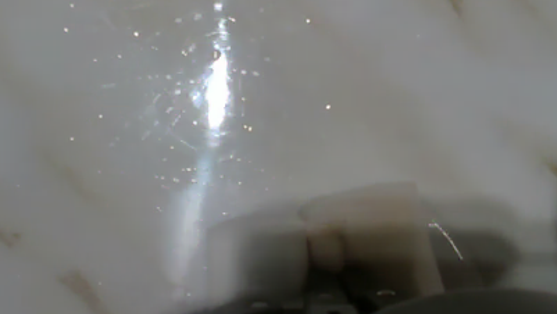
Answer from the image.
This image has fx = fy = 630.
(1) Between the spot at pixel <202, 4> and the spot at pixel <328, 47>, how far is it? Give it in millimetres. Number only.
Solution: 48
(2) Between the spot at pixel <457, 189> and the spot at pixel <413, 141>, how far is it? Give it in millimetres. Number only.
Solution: 23
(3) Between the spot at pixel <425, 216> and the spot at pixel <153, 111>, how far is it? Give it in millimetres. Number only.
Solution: 103
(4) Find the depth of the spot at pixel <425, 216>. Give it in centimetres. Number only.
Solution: 22.7
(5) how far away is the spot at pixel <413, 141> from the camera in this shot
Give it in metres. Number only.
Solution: 0.227
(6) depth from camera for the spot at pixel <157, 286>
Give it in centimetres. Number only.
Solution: 22.0
